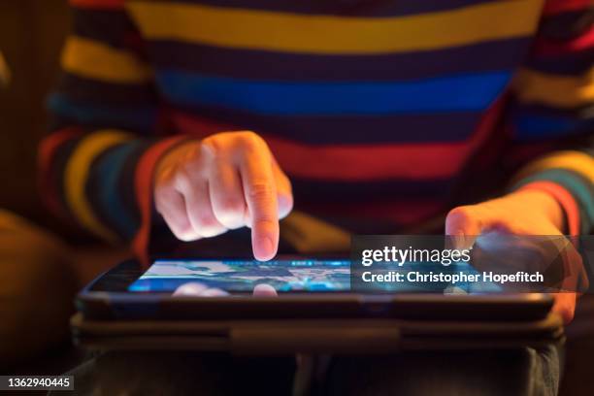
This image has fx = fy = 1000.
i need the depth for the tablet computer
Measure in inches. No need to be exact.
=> It's about 19 inches away.
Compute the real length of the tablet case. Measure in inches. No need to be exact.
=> Estimated 10 inches.
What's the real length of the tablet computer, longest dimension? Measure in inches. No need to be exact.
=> Roughly 9 inches at its longest.
